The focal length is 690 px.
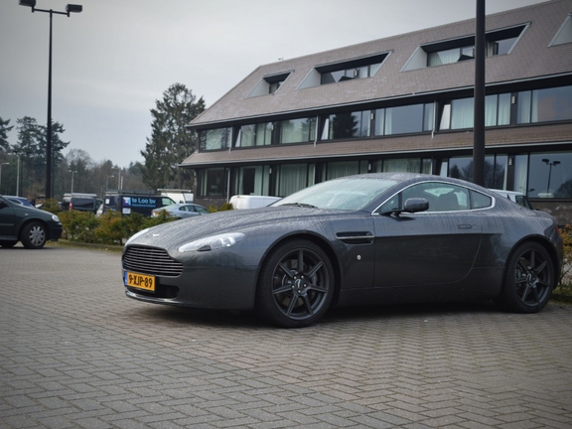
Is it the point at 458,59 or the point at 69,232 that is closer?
the point at 69,232

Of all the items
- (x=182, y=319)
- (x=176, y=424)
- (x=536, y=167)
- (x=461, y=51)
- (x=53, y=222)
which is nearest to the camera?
(x=176, y=424)

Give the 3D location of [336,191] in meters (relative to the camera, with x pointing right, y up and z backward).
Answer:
(0.57, 0.26, -7.84)

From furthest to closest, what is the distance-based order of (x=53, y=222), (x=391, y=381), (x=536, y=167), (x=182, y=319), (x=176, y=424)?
(x=536, y=167) > (x=53, y=222) > (x=182, y=319) > (x=391, y=381) > (x=176, y=424)

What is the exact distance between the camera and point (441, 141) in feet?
106

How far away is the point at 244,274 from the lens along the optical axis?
20.6 feet

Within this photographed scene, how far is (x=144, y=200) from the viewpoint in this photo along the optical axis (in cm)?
4466

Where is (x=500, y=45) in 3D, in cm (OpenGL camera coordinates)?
(1044, 822, -3362)

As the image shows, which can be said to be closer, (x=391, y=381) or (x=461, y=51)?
(x=391, y=381)

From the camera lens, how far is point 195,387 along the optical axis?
427 centimetres

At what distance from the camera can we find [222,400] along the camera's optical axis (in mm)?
3999

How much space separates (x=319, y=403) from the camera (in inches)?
158

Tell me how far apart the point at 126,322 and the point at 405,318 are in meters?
2.92

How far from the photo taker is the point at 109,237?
19033 mm

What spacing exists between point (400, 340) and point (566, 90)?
25.7m

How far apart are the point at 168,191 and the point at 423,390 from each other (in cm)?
5812

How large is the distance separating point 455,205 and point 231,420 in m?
4.86

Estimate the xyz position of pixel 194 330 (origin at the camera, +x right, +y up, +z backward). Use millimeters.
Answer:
(-834, -1050, -6279)

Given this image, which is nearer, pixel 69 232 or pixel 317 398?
pixel 317 398

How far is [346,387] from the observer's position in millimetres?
4396

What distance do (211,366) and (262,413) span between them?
116cm

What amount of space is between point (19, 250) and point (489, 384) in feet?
49.3

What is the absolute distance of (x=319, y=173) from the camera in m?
39.5
